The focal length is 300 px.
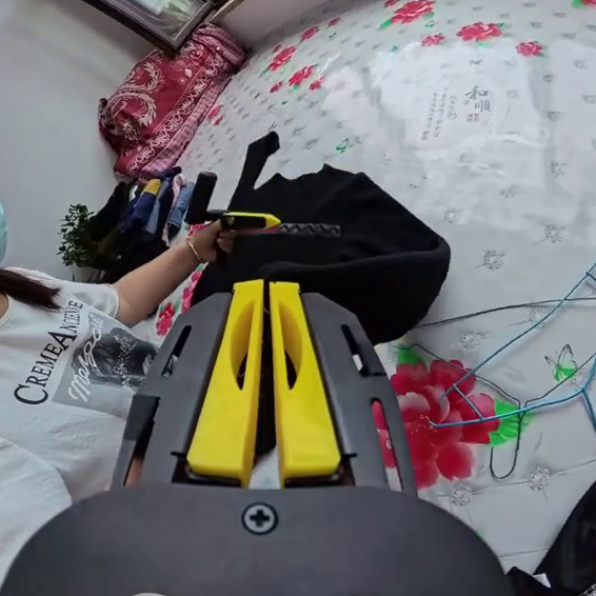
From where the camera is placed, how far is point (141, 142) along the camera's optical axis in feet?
4.540

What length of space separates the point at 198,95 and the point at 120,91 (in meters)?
0.462

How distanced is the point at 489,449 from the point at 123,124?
6.418ft

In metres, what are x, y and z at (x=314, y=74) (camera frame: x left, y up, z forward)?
(-0.092, 0.805, 0.904)

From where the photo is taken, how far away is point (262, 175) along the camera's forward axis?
2.810 feet

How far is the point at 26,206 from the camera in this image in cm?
126.0

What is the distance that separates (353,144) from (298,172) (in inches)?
6.48

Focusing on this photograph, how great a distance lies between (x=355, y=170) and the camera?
0.634m

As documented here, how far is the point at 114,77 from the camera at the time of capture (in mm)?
1371

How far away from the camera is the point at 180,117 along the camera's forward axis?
1.405 meters

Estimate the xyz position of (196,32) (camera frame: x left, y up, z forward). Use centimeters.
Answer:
(52.7, 159.1, 126.3)

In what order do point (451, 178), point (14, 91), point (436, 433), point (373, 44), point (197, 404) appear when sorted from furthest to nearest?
point (14, 91), point (373, 44), point (451, 178), point (436, 433), point (197, 404)

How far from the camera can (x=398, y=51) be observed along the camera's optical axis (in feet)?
2.223

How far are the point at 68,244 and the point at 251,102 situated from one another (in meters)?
1.205

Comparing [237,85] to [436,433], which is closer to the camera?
[436,433]

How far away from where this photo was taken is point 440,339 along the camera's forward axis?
419 millimetres

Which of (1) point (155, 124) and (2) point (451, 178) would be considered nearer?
(2) point (451, 178)

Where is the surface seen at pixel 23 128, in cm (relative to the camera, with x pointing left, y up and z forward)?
(161.2, 104.6, 109.3)

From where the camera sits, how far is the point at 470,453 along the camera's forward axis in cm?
33.6

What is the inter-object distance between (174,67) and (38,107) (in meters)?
0.911

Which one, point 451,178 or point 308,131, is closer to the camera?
point 451,178

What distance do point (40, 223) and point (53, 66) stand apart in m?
1.057

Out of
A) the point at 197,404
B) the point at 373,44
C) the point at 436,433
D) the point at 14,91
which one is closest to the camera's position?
the point at 197,404
